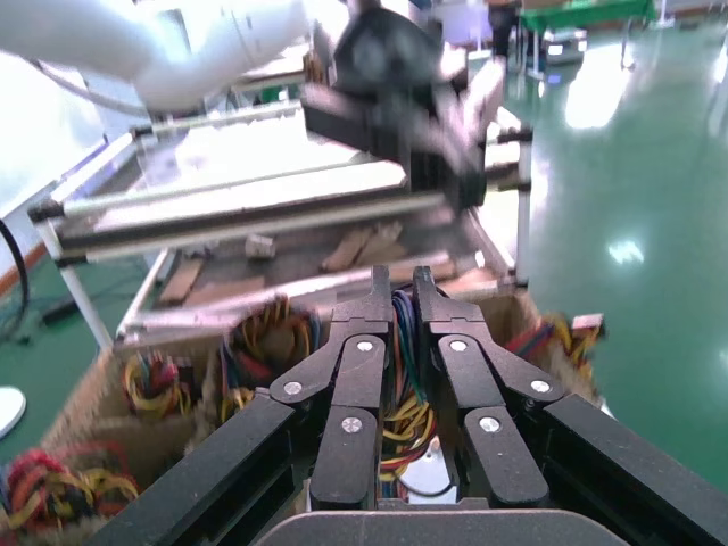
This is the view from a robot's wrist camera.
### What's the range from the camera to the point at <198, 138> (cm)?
About 166 centimeters from the camera.

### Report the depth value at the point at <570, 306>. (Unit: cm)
Its depth is about 196 centimeters.

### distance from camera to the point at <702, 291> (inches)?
The point at <702, 291> sits about 75 inches away.

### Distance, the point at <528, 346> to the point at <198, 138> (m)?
approx 1.52 meters

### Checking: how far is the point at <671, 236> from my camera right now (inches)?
I'd estimate 89 inches.

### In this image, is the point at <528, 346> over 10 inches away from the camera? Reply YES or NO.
YES

